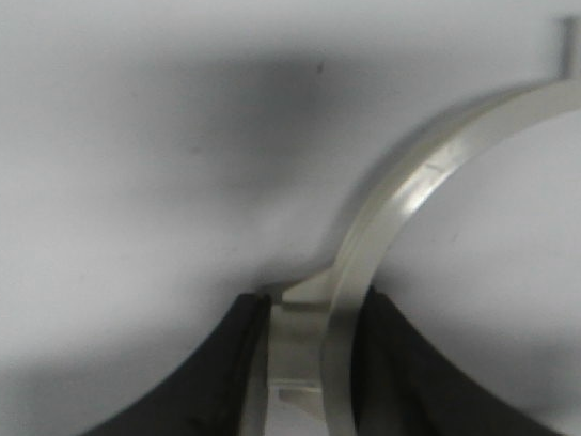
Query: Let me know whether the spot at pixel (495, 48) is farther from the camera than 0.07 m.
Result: Yes.
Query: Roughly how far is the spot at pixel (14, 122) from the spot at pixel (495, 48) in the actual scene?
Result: Approximately 0.115 m.
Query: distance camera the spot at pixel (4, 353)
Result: Approximately 0.128 m.
